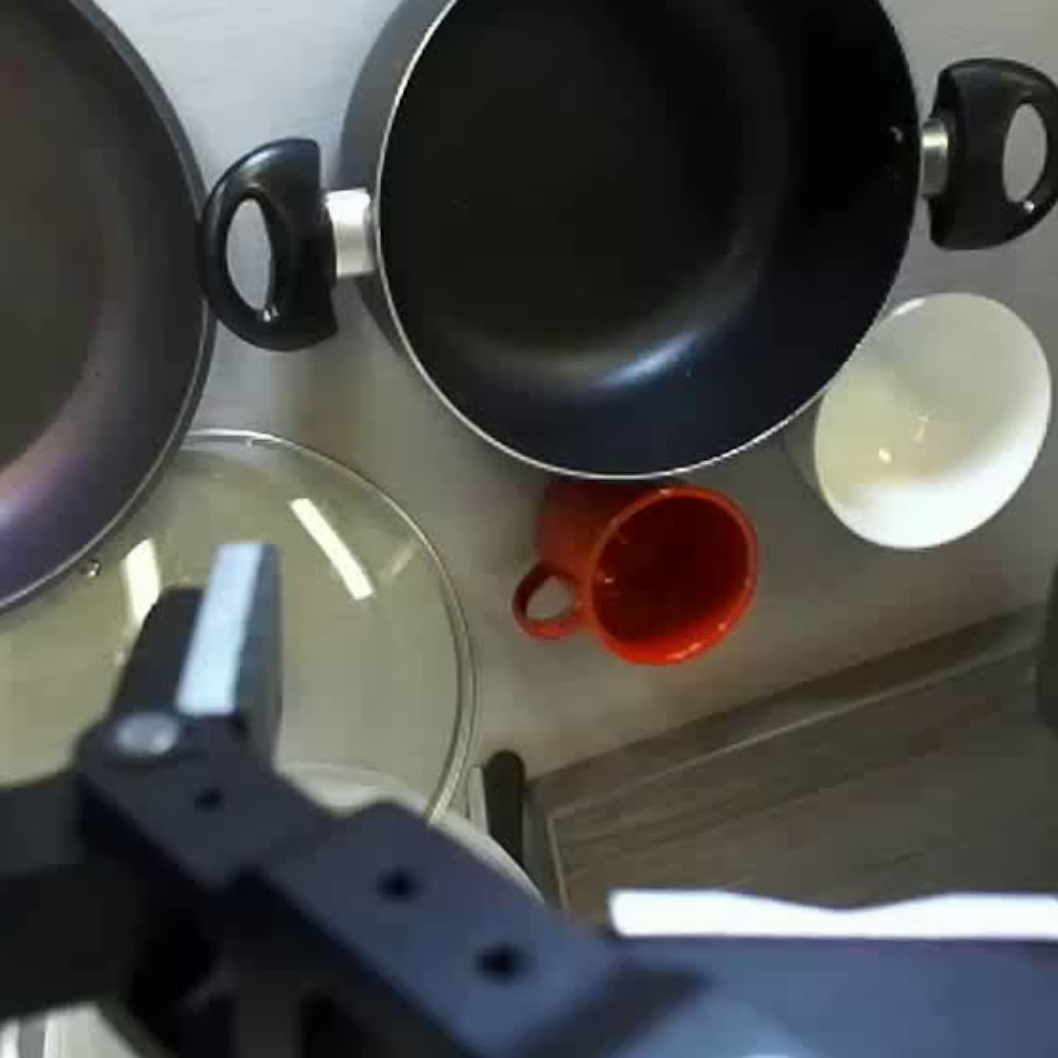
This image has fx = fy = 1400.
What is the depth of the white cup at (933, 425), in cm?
70.8
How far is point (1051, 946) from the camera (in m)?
0.096
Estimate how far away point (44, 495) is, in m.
0.637
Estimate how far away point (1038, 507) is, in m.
0.800
